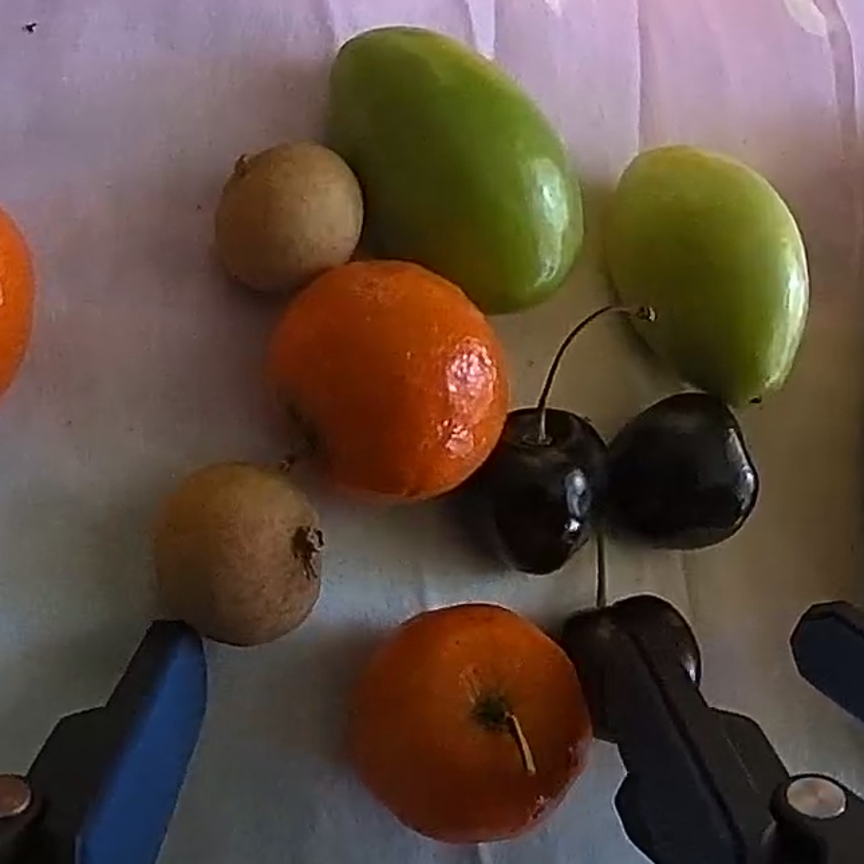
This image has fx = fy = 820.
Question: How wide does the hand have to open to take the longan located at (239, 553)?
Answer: 2.4 cm

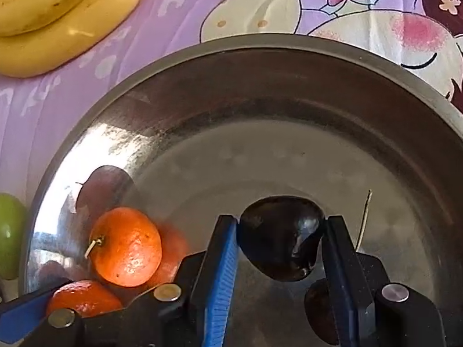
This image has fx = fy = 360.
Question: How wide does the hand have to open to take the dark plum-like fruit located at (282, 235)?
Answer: 2.6 cm

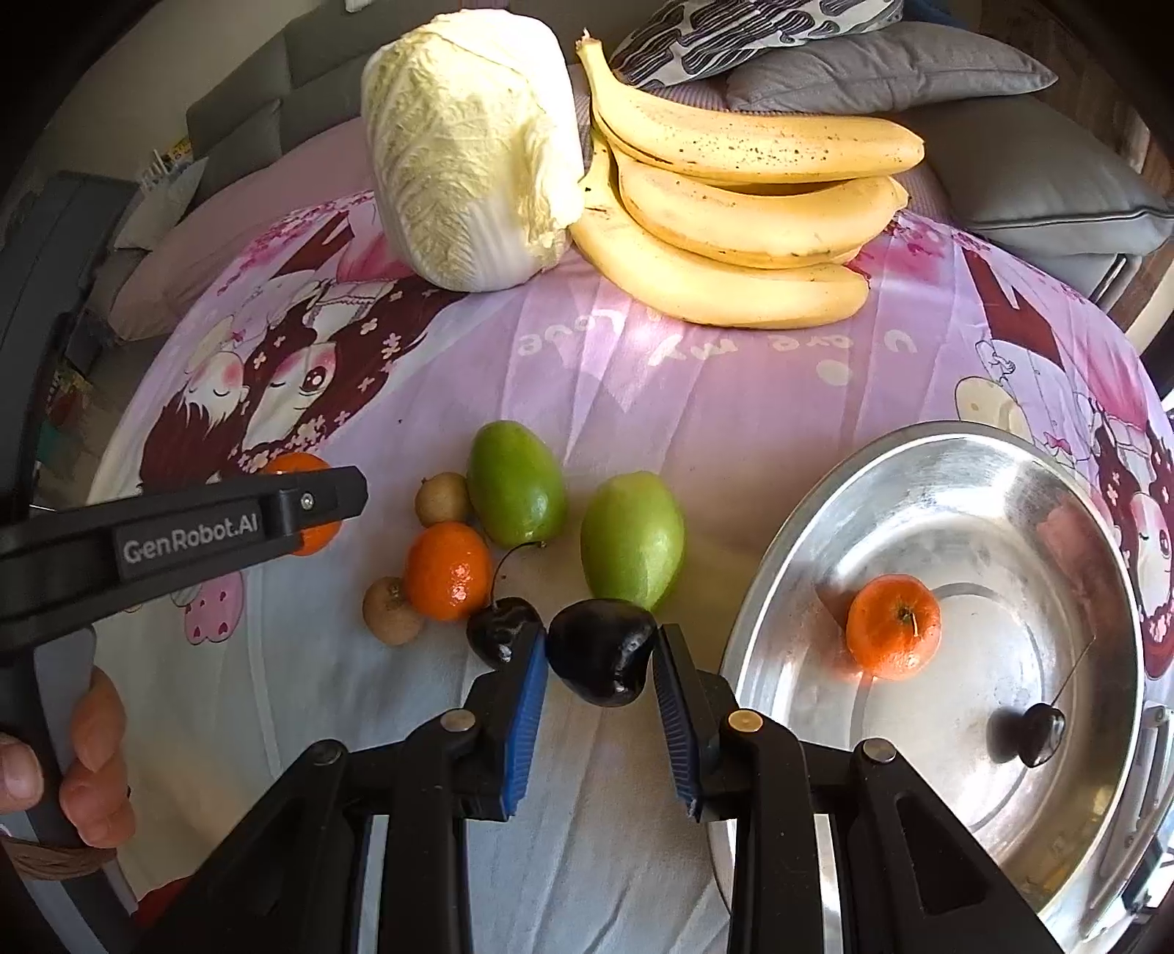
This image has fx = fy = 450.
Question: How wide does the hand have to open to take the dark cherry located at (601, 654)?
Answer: 2.6 cm

